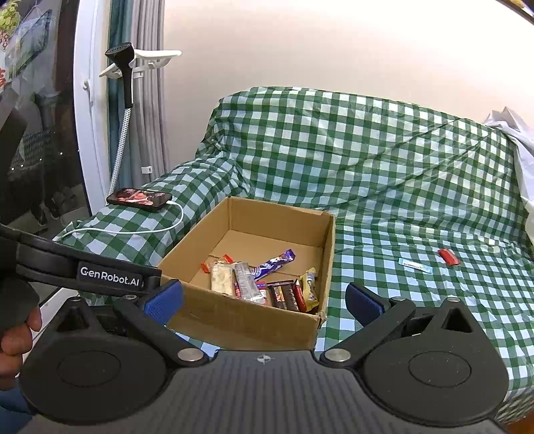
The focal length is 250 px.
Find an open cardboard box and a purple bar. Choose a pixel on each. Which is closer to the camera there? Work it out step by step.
Open cardboard box: at (253, 323), depth ≈ 35.3 cm
Purple bar: at (275, 263), depth ≈ 53.2 cm
Depths: 35.3 < 53.2
Answer: open cardboard box
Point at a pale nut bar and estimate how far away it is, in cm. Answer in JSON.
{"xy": [221, 277], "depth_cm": 48.8}
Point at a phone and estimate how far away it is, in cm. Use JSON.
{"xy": [140, 199], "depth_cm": 52.9}
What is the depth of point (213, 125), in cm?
94.0
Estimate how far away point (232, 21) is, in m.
0.837
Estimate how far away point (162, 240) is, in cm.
49.9
